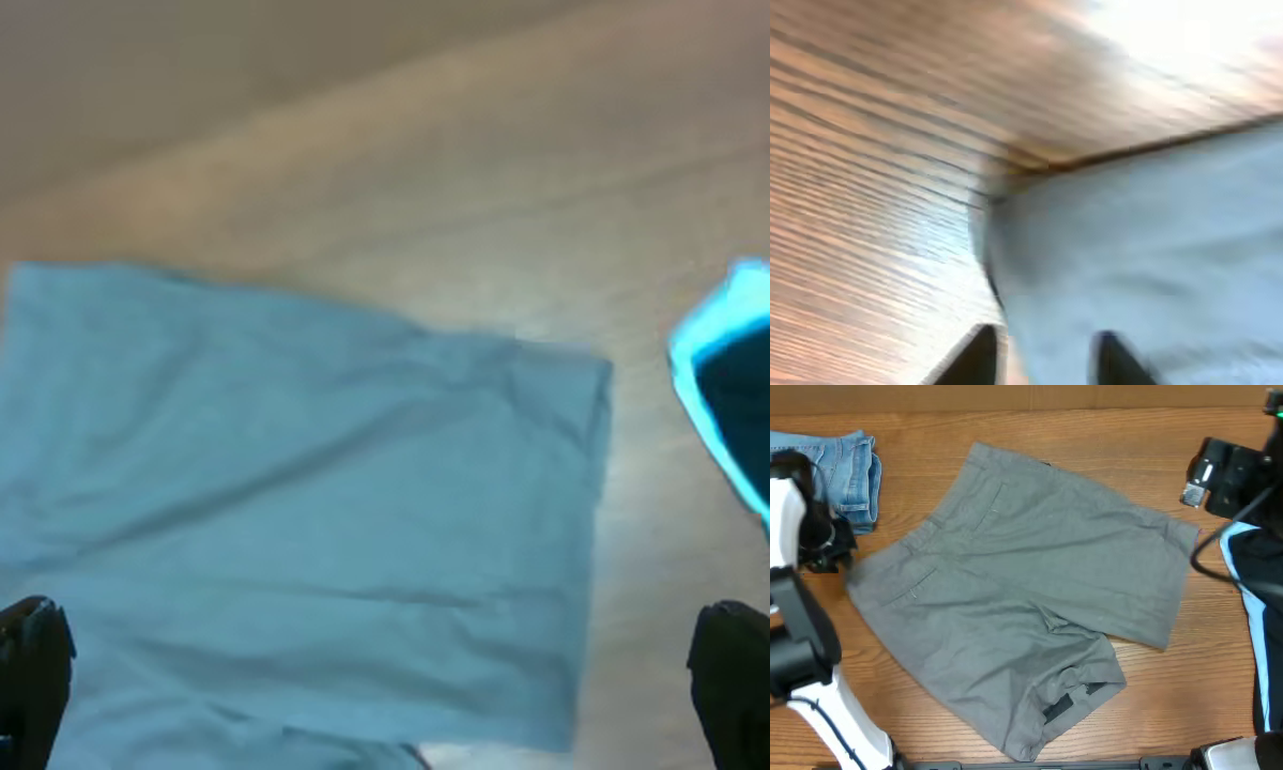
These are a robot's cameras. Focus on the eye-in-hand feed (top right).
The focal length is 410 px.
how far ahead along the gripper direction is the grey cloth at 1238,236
Still 6.6 cm.
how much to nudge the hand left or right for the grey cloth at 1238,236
7.4 cm right, more or less.
